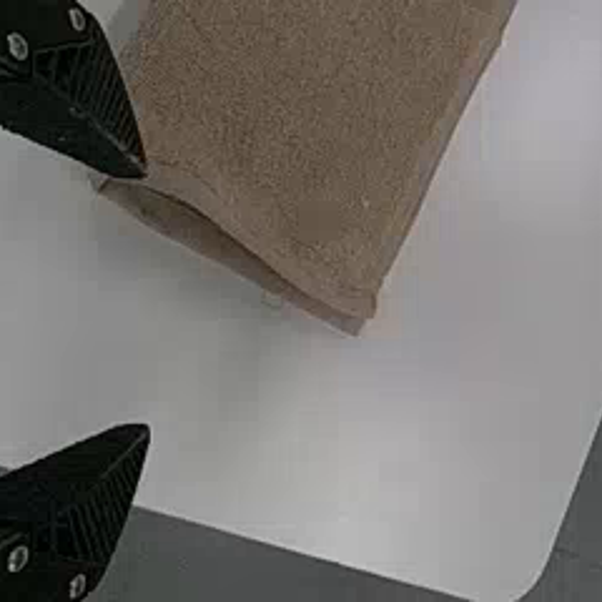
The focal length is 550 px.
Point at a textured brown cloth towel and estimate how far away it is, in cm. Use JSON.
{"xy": [302, 94], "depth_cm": 28.6}
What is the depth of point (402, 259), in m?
0.321
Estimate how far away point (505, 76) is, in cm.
34.5
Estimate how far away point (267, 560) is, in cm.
115.6
